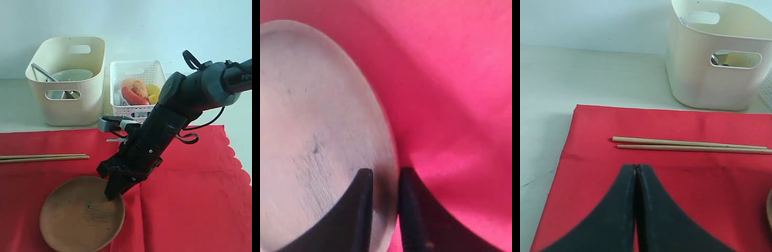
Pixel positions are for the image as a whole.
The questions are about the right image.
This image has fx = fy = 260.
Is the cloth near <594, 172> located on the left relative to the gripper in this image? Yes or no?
yes
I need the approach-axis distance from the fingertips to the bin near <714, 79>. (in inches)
around 12.8 in
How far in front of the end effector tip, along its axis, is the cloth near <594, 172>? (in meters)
around 0.174 m
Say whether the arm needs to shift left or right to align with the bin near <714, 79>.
right
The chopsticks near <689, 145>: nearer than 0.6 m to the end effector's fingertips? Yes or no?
yes
